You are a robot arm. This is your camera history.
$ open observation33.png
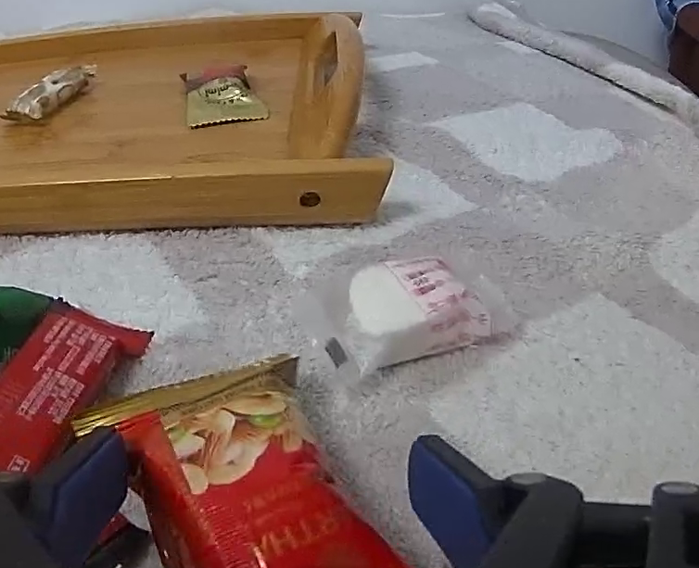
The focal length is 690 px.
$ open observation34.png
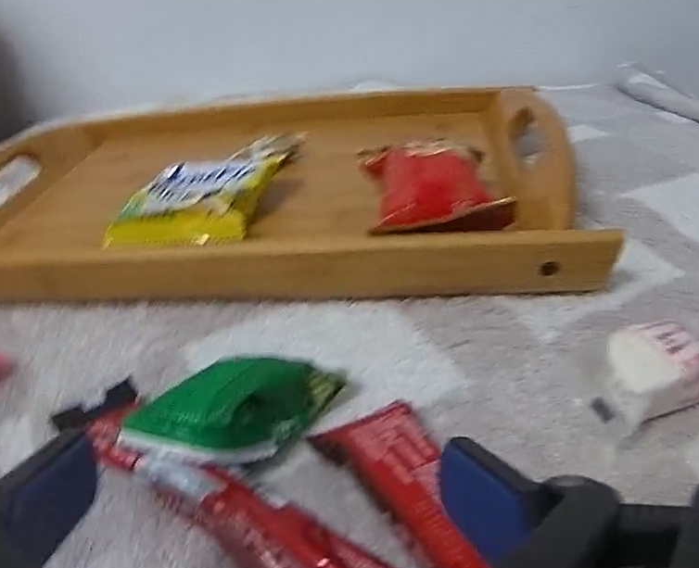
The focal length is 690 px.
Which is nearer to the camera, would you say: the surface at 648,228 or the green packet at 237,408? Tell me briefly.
The closer one is the green packet at 237,408.
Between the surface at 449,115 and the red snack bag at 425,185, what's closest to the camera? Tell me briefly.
The closer one is the red snack bag at 425,185.
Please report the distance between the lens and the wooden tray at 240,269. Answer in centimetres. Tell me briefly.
Approximately 29.1 centimetres.
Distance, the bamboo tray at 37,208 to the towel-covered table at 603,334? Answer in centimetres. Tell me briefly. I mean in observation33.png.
roughly 22.4 centimetres
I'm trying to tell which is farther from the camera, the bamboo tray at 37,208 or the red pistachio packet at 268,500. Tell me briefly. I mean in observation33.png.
The bamboo tray, I'd say.
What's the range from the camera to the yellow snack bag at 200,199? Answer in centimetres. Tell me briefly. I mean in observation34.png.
Maybe 33.4 centimetres.
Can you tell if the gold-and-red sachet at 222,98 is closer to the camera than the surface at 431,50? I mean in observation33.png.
yes
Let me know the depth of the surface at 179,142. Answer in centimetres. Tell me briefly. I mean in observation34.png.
Maybe 49.6 centimetres.
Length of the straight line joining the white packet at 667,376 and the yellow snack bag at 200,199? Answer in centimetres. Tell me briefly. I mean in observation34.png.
They're about 22.9 centimetres apart.
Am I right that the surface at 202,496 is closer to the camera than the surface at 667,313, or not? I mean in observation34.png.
yes
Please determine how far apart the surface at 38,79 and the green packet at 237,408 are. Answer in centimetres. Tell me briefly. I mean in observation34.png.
75.4 centimetres or so.
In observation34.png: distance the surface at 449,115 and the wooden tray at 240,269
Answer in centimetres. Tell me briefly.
They're about 25.9 centimetres apart.
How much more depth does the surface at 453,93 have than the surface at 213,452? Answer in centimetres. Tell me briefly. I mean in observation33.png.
About 28.4 centimetres.
